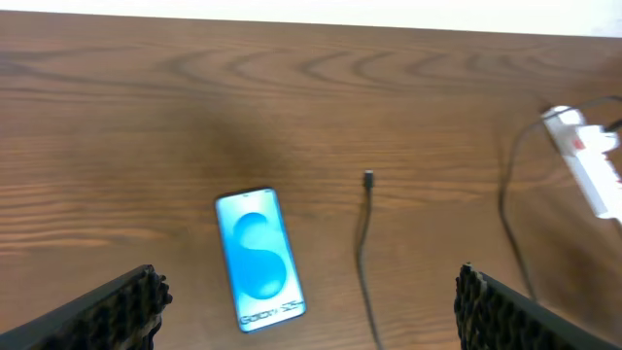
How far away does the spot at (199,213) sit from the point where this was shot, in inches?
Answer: From the viewpoint of this photo, the spot at (199,213) is 15.0 inches away.
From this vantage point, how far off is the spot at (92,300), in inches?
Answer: Judging by eye, the spot at (92,300) is 2.7 inches from the camera.
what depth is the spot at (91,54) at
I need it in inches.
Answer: The z-distance from the camera to the spot at (91,54) is 17.2 inches.
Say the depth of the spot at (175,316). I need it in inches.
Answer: The estimated depth of the spot at (175,316) from the camera is 13.1 inches.
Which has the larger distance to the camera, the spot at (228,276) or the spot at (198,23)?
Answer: Seen from the camera, of the spot at (228,276) and the spot at (198,23) the further one is the spot at (198,23).
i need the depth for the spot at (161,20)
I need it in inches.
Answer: From the viewpoint of this photo, the spot at (161,20) is 19.1 inches away.
